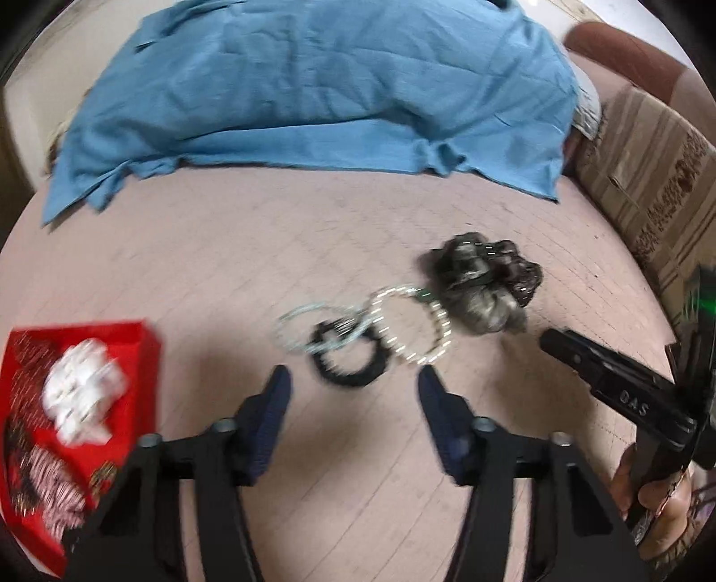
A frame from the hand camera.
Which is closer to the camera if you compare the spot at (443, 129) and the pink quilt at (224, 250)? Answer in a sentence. For the spot at (443, 129) versus the pink quilt at (224, 250), closer to the camera is the pink quilt at (224, 250).
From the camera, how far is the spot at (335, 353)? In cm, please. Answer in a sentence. In this image, the depth of the spot at (335, 353) is roughly 19.3 cm.
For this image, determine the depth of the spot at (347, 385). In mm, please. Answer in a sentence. The z-distance from the camera to the spot at (347, 385) is 178 mm.
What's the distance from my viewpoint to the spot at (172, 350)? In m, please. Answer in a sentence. The spot at (172, 350) is at a depth of 0.175 m.
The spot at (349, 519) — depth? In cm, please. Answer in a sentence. The range from the camera to the spot at (349, 519) is 12.9 cm.
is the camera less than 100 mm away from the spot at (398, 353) No.
